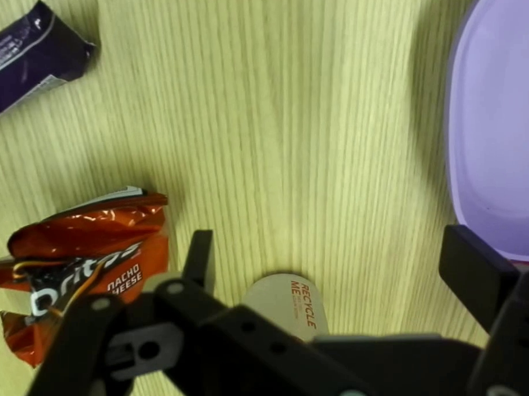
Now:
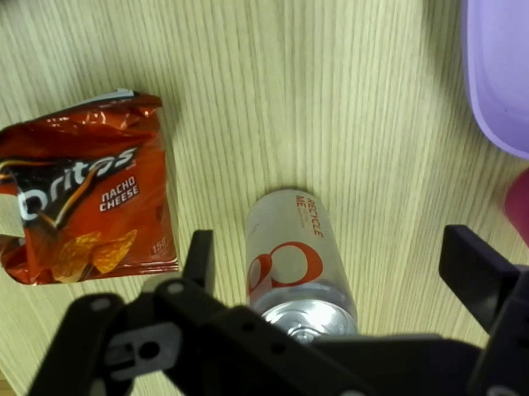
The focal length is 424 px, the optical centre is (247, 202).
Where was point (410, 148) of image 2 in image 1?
[400, 238]
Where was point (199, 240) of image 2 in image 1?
on the gripper
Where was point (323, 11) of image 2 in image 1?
[319, 120]
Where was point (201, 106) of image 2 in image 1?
[204, 197]
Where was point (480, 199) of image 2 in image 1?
hidden
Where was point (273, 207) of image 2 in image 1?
[269, 292]
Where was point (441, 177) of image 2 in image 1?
[430, 265]
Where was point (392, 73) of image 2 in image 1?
[381, 173]
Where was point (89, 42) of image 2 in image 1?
[103, 140]
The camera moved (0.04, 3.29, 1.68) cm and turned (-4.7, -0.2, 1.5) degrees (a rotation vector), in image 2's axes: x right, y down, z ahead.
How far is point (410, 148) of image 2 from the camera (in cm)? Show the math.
In image 1: (400, 238)
Lens distortion: small
Without the rotation = (400, 238) rotated by (4.7, 0.2, -1.5) degrees = (402, 199)
Disparity in y = 199 − 148 = 51 px
Pixels from centre = 199 − 202 = -3 px
Depth = (focal length × move down − pixels from centre × move ahead) / disparity = (424 × 3.29 − (-3) × 1.68) / 51 = (1394.96 − (-5.04)) / 51 = 1400 / 51 = 27.5 cm
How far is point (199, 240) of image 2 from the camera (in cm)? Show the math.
In image 1: it moves with the camera, so can't triangulate
Depth ≈ 14.7 cm
